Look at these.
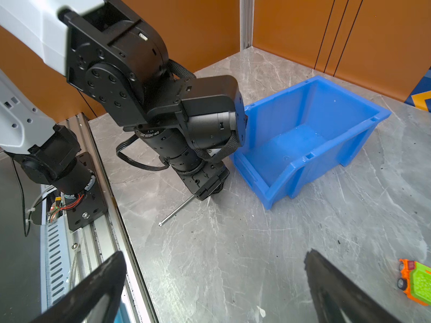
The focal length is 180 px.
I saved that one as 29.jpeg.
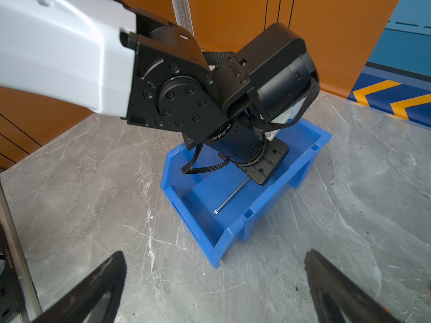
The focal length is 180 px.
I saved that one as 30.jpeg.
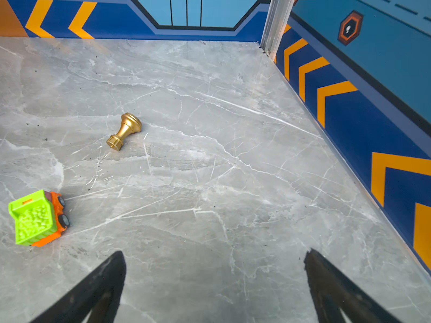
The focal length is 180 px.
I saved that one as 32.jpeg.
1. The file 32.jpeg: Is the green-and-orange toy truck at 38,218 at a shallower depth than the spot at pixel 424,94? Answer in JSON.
{"value": true}
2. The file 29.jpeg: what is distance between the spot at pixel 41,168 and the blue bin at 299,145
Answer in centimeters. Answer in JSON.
{"value_cm": 50.9}
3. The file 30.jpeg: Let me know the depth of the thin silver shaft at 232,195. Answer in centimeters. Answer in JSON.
{"value_cm": 35.3}
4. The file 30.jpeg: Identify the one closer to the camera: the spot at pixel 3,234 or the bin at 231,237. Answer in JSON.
{"value": "bin at 231,237"}
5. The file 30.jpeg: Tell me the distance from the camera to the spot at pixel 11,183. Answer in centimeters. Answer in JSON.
{"value_cm": 43.8}
